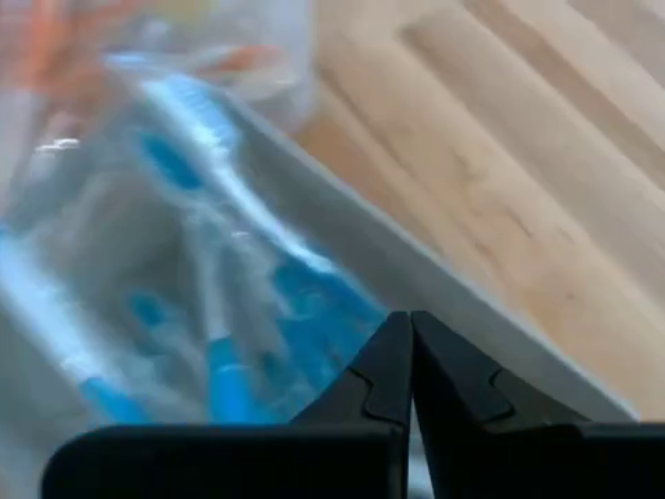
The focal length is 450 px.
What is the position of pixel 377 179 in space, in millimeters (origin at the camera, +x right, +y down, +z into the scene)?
(23, -35, 223)

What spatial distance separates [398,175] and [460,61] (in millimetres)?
75

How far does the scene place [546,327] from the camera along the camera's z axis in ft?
0.63

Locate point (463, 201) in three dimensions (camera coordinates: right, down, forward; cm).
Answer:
(6.4, -2.3, 21.4)

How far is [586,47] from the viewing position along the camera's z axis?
0.751 ft

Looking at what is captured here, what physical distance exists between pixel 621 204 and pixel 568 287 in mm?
50

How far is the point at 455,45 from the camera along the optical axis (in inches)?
9.46

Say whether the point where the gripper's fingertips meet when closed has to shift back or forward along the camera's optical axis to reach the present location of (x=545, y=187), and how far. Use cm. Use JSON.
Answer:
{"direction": "forward", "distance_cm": 10.2}

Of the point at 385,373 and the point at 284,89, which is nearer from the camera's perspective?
the point at 385,373

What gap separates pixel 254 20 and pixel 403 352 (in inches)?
9.57

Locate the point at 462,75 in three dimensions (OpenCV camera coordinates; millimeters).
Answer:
(69, -93, 234)

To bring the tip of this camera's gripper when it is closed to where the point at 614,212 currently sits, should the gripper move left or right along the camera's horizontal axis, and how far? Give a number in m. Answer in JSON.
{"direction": "right", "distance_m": 0.114}

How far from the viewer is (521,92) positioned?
22.6 centimetres

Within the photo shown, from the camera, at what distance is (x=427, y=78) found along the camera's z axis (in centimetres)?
23.7

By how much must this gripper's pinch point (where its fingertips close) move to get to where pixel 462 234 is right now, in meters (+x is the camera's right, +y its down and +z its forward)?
(0.041, -0.025, 0.101)

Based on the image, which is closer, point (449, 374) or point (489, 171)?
point (449, 374)

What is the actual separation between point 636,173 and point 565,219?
44 millimetres

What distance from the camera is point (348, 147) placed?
0.23 meters

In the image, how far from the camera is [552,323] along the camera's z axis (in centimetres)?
19.1

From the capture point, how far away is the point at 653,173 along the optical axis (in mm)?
204

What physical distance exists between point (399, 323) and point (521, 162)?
6.18 inches

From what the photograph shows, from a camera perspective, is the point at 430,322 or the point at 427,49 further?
the point at 427,49

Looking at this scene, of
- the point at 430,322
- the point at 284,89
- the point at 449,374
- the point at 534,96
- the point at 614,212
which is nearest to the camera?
the point at 449,374

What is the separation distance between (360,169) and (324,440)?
0.20 meters

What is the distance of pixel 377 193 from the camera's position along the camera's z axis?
0.726ft

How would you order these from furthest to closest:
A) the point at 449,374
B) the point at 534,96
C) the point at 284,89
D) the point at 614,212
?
the point at 284,89 > the point at 534,96 > the point at 614,212 > the point at 449,374

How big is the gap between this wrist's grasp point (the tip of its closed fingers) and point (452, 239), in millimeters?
110
